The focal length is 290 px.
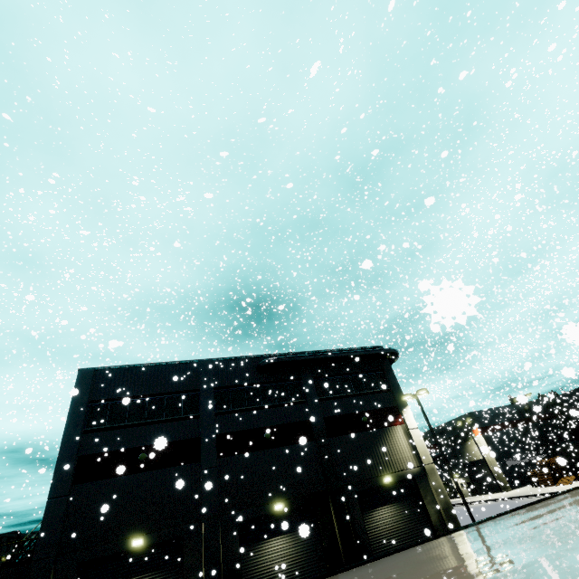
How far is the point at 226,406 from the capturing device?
21312 millimetres

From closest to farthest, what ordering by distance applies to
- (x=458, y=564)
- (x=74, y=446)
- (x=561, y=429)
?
(x=458, y=564) → (x=74, y=446) → (x=561, y=429)

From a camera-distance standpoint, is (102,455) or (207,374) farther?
(207,374)

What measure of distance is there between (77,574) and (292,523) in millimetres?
11405

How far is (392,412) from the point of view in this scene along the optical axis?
79.4ft

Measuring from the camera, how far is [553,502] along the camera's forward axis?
138 inches

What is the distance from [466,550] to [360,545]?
2089 cm

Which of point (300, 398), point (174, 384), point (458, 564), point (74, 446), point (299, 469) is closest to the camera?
point (458, 564)

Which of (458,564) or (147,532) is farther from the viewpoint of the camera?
(147,532)

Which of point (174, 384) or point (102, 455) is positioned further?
point (174, 384)

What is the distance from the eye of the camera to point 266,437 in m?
20.4

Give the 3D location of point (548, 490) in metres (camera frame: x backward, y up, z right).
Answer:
(-33.28, -23.14, 29.80)

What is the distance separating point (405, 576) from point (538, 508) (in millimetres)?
2351

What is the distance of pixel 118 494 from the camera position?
16.7 metres

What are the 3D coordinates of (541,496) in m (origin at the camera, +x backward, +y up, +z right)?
(-32.38, -23.12, 28.18)

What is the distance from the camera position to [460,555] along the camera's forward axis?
2404 mm

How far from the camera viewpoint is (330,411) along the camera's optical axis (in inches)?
902

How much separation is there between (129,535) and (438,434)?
5501cm

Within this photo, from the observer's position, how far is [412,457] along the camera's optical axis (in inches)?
876

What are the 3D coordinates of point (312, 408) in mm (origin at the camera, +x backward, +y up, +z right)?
(-22484, -9240, 1792)

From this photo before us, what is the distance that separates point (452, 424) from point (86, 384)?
2193 inches

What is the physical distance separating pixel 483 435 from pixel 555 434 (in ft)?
51.2

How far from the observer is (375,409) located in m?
24.0
